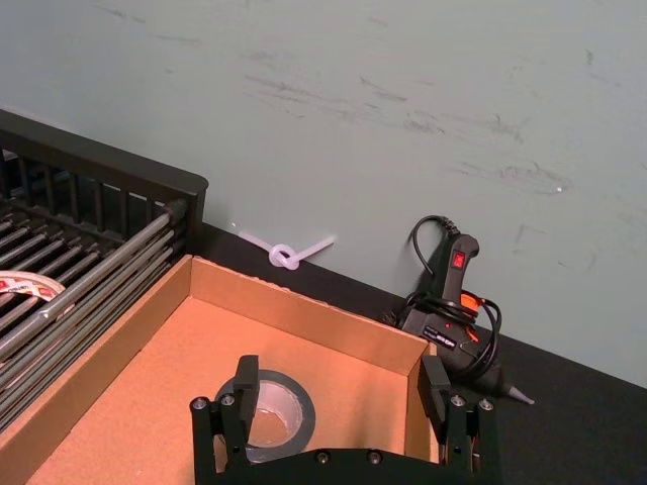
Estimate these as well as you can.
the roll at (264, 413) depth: 256 mm.
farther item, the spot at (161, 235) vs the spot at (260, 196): The spot at (260, 196).
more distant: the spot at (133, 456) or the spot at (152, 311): The spot at (152, 311).
